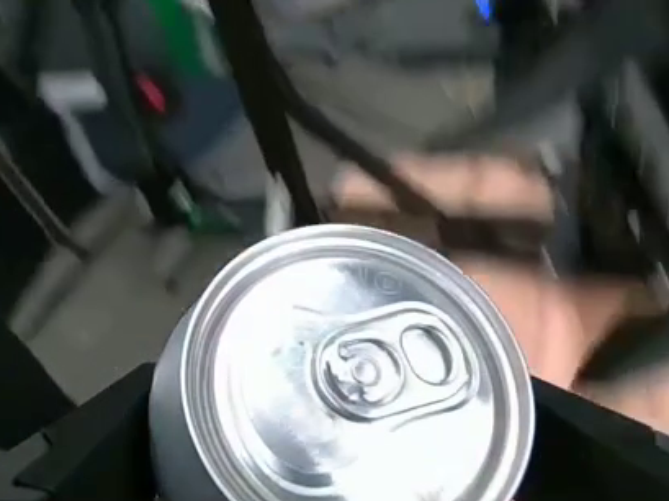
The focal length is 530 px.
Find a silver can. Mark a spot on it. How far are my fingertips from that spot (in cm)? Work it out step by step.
Where the fingertips would meet: at (341, 385), depth ≈ 10.9 cm
Silver can: at (342, 400), depth ≈ 7.9 cm
Forward = object depth - fingertip depth = 7.9 - 10.9 = -3.0 cm
Right of the fingertips ≈ -0.3 cm
Down from the fingertips ≈ -0.3 cm
Distance = √(forward² + right² + down²) = √((-3.0)² + (-0.3)² + (-0.3)²) = 3.0 cm
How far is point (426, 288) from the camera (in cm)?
9.1
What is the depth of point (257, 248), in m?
0.09
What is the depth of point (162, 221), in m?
0.86
